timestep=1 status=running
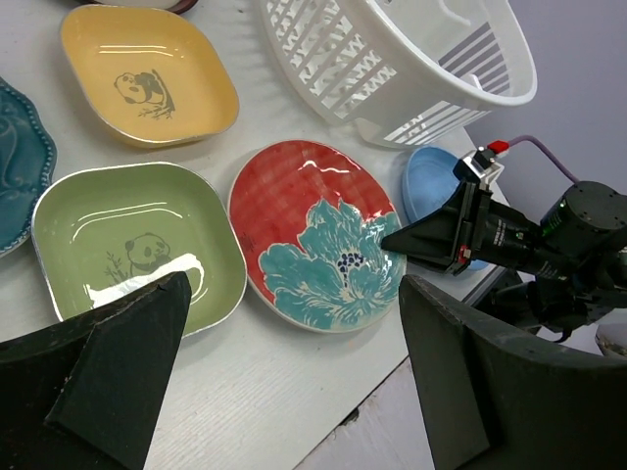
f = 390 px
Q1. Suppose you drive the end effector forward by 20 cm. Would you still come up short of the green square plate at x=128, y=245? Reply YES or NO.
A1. NO

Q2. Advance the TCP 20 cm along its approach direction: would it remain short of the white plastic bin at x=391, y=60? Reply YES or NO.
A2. YES

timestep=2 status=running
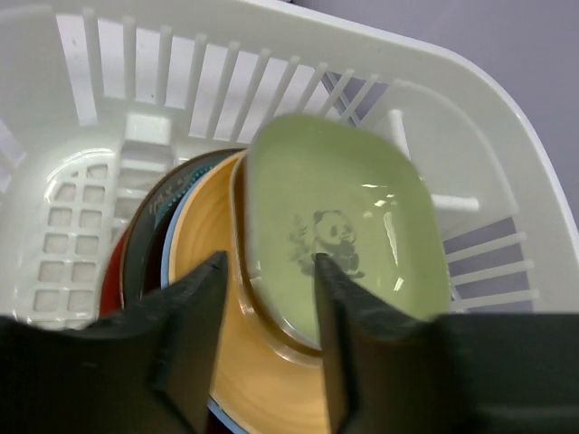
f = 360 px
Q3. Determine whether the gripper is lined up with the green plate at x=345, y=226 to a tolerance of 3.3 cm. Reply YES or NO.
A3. NO

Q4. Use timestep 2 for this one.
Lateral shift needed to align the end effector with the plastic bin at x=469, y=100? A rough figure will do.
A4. I'd say 15 cm to the right.

